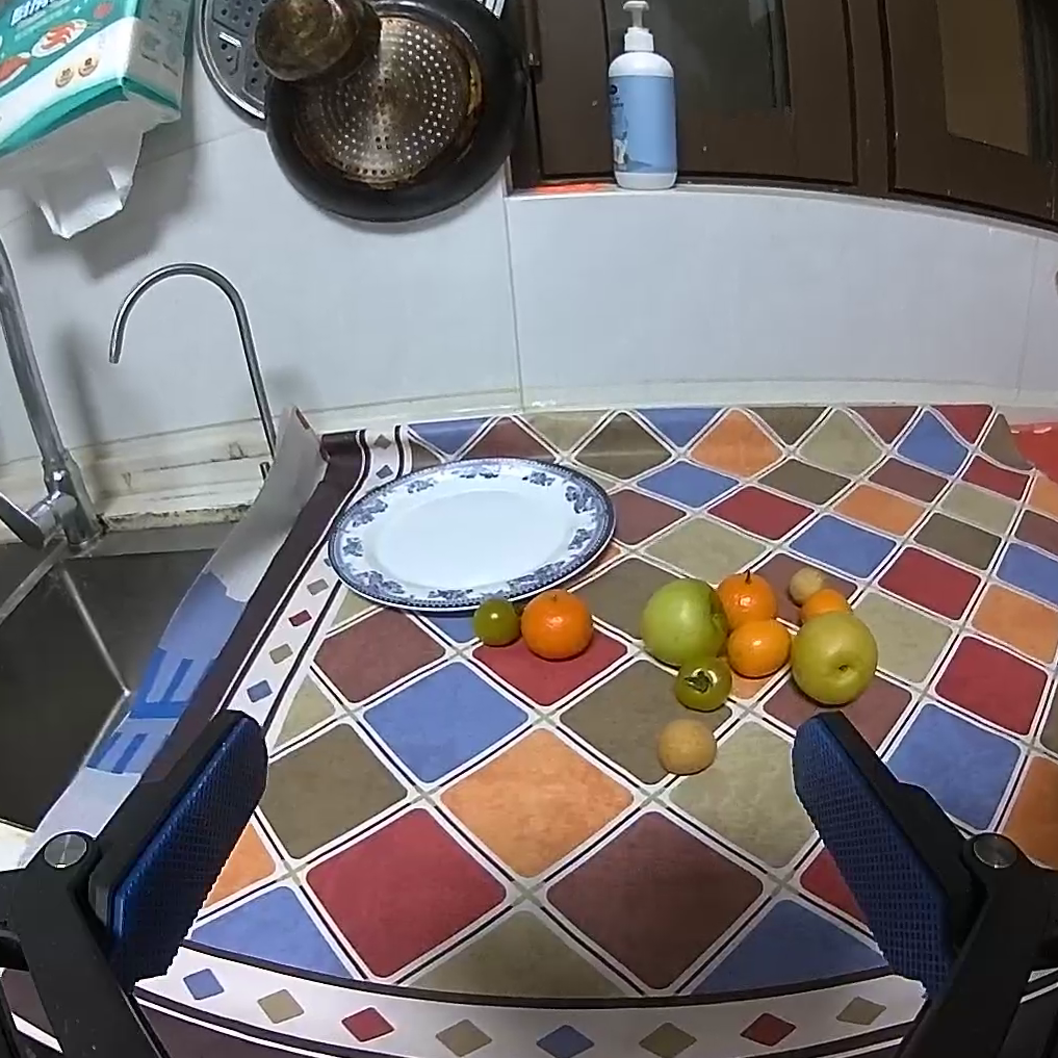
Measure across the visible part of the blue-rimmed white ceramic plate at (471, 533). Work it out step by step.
Actual size ≈ 22.0 cm
Opposite edges: (334, 569), (609, 501)
Size in the image = sqrt((609 - 334)^2 + (569 - 501)^2) = 283 px
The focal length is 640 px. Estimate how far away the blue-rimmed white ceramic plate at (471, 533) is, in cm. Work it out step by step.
Depth = focal length * actual size / size in the image = 640 * 22.0 / 283 = 49.8 cm
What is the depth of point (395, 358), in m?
0.596
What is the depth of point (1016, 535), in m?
0.433
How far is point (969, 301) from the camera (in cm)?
54.0
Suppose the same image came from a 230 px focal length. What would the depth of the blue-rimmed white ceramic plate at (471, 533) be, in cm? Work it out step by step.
Depth = focal length * actual size / size in the image = 230 * 22.0 / 283 = 17.9 cm
